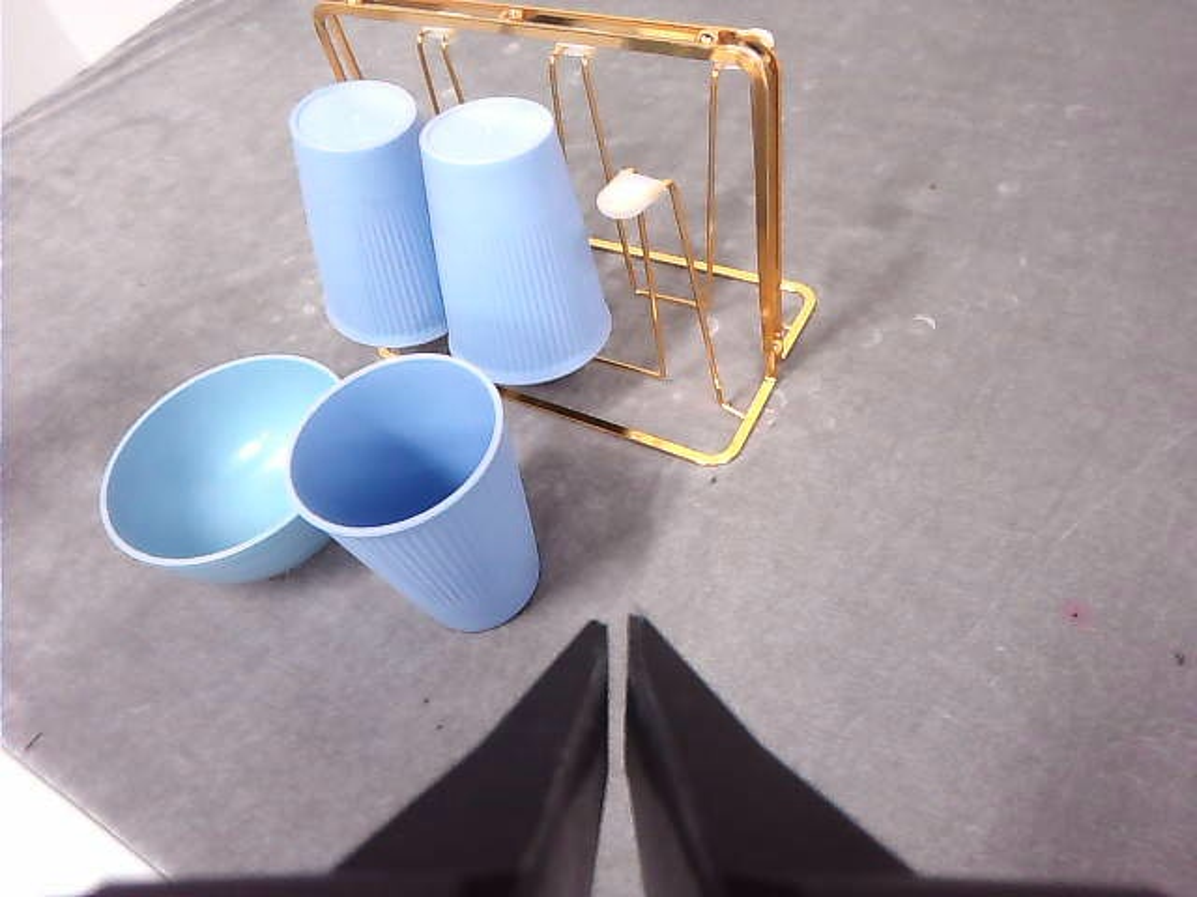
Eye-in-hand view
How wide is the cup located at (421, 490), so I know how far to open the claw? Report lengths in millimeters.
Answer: 79 mm.
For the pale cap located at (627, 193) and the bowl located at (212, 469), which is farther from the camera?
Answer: The bowl.
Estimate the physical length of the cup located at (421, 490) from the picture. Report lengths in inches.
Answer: 4.4 in.
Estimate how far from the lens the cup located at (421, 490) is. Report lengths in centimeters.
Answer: 37.3 cm.
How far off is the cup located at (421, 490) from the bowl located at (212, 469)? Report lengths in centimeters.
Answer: 13.5 cm.
